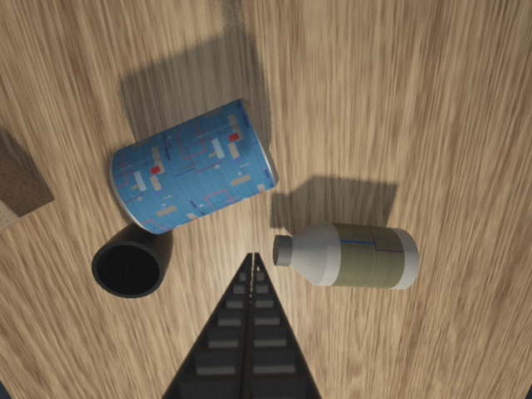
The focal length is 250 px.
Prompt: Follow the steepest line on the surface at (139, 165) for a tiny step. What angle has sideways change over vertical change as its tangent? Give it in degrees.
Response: 52

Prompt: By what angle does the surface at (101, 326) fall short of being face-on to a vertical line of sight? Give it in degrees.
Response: 0

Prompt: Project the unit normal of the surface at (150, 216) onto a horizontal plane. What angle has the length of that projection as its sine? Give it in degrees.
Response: 19

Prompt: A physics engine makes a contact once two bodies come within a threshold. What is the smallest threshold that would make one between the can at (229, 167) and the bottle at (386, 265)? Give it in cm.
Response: 5.2

